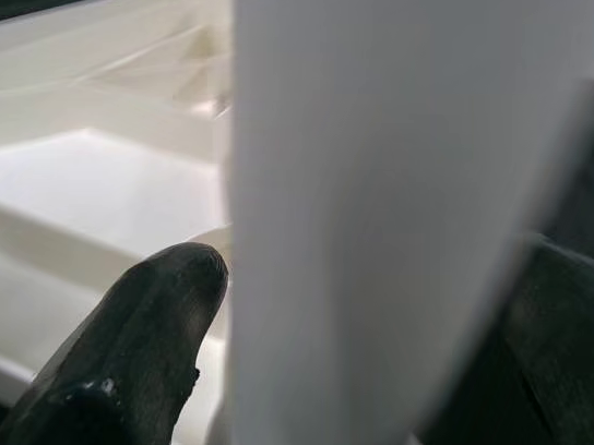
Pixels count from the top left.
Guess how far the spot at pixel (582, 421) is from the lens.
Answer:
around 0.068 metres
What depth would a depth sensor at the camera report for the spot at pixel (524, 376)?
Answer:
around 0.088 metres
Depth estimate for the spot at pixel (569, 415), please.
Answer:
around 0.071 metres
